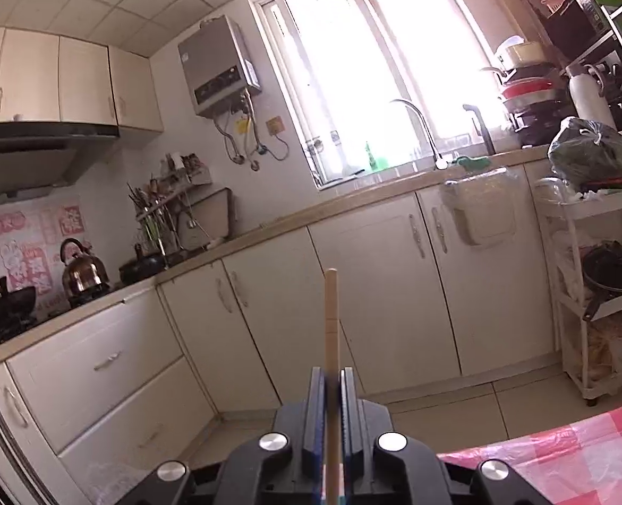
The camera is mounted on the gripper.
(1) The surface at x=296, y=319 or the surface at x=306, y=153, which one's closer? Reply in plain English.
Solution: In the comparison between the surface at x=306, y=153 and the surface at x=296, y=319, the closer to the camera is the surface at x=296, y=319.
(2) Could you estimate how far the surface at x=611, y=249 is from the camera? Reply in plain English.
Solution: The surface at x=611, y=249 is at a depth of 683 mm.
(3) What distance separates the surface at x=139, y=433 from the camera? Reply in plain English.
Solution: The estimated depth of the surface at x=139, y=433 from the camera is 972 mm.
